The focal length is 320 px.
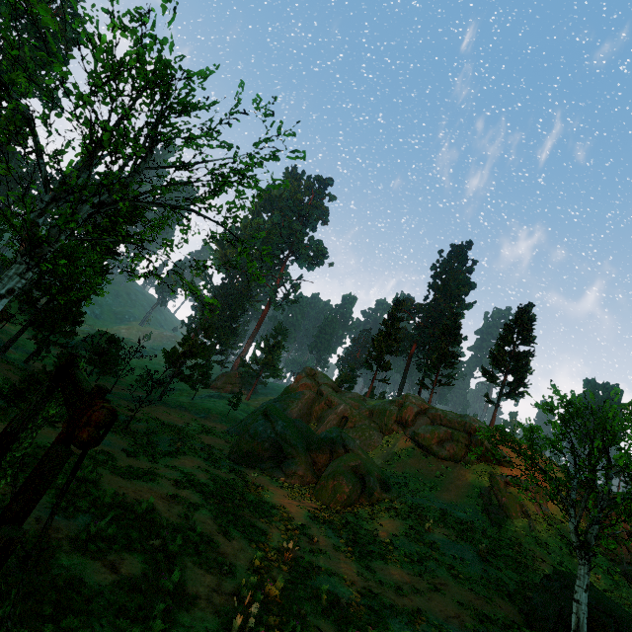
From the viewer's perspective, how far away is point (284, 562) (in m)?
11.4

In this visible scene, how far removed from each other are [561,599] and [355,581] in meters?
8.28

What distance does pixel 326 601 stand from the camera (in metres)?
9.87

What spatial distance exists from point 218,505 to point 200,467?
6.06 meters

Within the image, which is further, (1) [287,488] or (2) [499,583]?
(1) [287,488]

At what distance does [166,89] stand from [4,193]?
3633 inches

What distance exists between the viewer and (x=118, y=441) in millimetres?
20125

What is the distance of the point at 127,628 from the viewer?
5.71 metres

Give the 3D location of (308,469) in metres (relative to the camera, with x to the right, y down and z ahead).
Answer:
(-0.58, 11.98, 24.66)

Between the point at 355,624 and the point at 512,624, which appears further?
the point at 512,624

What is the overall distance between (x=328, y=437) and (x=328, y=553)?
12.6 meters

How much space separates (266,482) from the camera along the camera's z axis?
73.8 ft

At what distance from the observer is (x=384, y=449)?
31.8 metres

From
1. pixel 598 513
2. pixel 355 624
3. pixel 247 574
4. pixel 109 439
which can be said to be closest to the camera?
pixel 355 624

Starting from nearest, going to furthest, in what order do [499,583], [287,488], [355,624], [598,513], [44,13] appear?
[44,13]
[355,624]
[598,513]
[499,583]
[287,488]

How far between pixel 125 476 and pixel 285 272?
201 ft

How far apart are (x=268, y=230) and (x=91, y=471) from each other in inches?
2464

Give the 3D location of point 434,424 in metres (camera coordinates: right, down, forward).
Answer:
(12.23, 11.11, 32.47)

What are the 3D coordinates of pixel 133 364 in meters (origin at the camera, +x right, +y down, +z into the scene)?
(-36.47, 9.78, 63.25)

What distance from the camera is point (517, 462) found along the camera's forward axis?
27297 mm

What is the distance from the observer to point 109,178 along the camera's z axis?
9.80 metres

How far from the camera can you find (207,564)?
926cm

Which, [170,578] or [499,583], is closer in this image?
[170,578]
